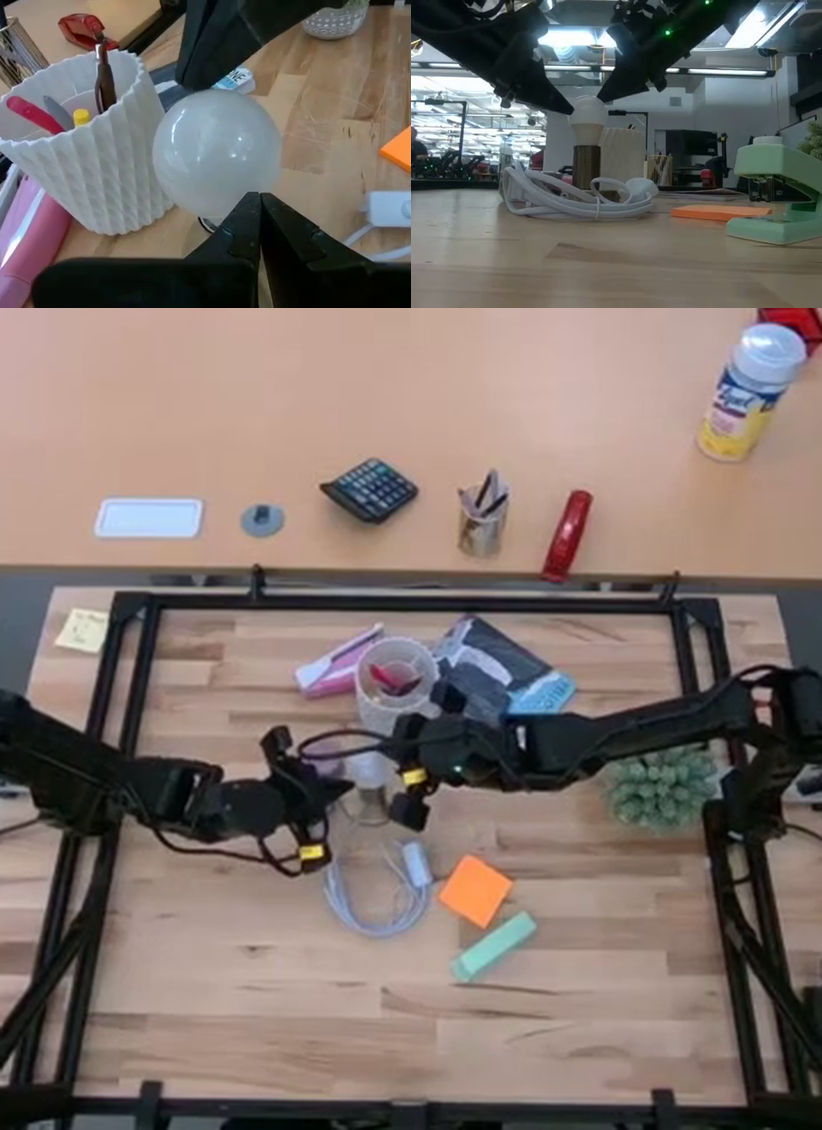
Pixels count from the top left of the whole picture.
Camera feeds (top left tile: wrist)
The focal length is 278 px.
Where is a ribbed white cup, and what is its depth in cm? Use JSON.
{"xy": [77, 146], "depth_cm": 16.9}
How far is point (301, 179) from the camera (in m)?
0.255
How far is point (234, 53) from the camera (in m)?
0.116
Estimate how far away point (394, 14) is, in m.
0.429
